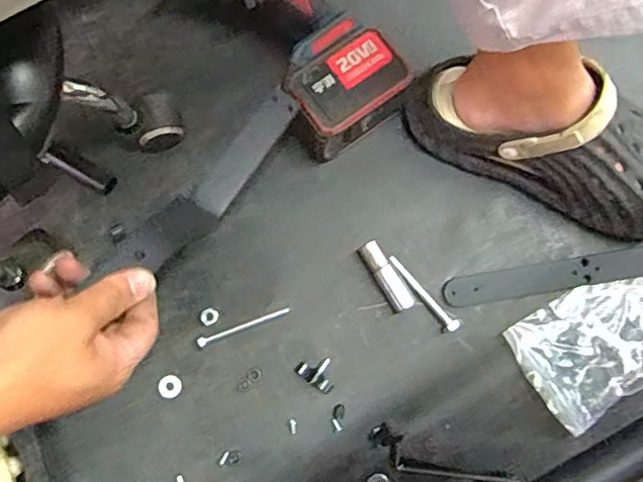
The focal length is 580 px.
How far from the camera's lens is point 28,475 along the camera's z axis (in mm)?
507

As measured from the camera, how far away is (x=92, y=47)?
64.7 cm

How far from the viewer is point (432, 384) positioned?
1.935 feet

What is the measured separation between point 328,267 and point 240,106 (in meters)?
0.21

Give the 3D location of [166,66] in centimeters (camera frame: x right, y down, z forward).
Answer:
(-17.4, -19.7, 65.8)

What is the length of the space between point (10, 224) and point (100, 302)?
347 millimetres

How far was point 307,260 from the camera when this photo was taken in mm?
611

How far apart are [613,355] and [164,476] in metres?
0.46

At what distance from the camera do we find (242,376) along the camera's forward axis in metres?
0.58

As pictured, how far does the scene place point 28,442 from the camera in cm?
51.2

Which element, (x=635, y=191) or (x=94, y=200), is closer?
(x=635, y=191)

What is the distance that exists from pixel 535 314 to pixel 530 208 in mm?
113

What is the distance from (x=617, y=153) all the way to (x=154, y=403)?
0.50 m

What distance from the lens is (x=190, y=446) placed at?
57.3cm

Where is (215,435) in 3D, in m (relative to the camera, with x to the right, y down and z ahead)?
(-0.104, 0.191, 0.575)

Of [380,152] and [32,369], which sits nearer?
[32,369]

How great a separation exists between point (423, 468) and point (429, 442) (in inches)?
1.00

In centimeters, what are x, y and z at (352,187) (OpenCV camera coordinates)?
(3.3, -5.7, 62.1)

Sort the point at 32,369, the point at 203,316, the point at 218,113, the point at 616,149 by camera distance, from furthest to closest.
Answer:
the point at 218,113 → the point at 203,316 → the point at 616,149 → the point at 32,369

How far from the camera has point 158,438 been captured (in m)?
0.57

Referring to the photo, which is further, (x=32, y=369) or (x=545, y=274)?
(x=545, y=274)

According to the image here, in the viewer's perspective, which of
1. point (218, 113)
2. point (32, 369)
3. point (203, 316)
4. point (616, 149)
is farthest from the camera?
point (218, 113)

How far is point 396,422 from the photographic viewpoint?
0.58 m
